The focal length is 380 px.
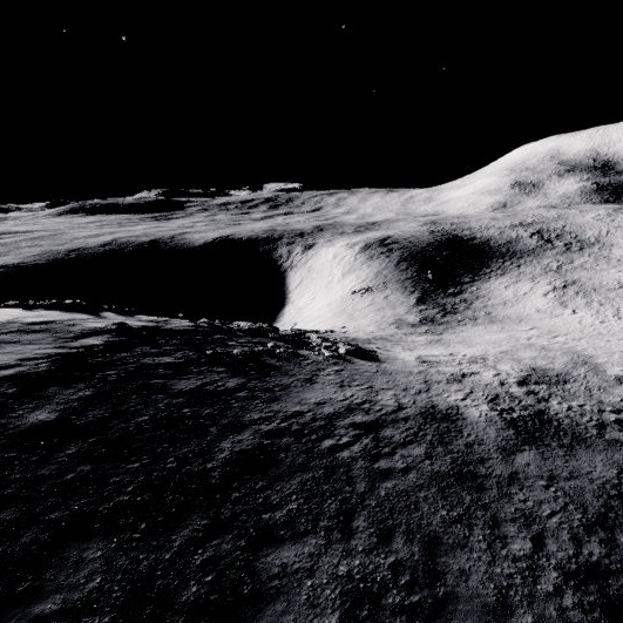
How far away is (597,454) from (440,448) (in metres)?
6.15

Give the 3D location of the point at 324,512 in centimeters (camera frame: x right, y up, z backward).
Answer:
(36, -529, -980)

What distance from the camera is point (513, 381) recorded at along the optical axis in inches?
808

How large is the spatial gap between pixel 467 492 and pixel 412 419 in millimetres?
4136

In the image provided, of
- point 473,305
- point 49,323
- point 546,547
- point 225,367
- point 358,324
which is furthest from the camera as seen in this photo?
point 473,305

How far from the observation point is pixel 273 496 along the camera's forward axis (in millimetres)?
10129

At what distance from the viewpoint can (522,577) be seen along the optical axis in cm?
847

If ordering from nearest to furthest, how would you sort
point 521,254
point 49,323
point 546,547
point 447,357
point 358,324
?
point 546,547 → point 49,323 → point 447,357 → point 358,324 → point 521,254

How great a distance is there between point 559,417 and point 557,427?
1101 mm

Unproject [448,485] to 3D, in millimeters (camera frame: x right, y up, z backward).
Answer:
(4248, -5370, -11257)

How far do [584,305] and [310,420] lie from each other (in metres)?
49.5

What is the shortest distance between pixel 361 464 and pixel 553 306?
49.2 meters

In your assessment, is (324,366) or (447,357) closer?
(324,366)

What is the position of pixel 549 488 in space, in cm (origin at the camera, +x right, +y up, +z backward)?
(762, -568, -1147)

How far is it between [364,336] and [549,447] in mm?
25142

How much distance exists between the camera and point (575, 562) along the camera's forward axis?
8.96m

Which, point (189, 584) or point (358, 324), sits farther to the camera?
point (358, 324)

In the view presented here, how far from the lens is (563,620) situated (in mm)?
7599

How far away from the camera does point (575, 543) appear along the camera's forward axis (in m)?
9.50

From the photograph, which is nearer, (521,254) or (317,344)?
(317,344)

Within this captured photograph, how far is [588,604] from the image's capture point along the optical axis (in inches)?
313

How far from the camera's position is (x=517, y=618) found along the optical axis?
7560 millimetres

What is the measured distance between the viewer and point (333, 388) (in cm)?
1720
